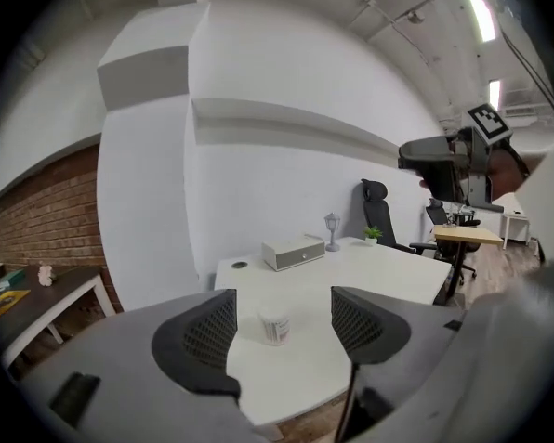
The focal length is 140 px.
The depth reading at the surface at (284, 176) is 30.4 inches.
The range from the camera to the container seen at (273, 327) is 8.1 inches.
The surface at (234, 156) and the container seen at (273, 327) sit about 28.6 inches from each other.
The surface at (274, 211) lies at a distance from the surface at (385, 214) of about 35.9 inches.
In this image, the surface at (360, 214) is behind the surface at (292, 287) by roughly 24.0 inches.
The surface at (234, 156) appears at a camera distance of 26.5 inches.
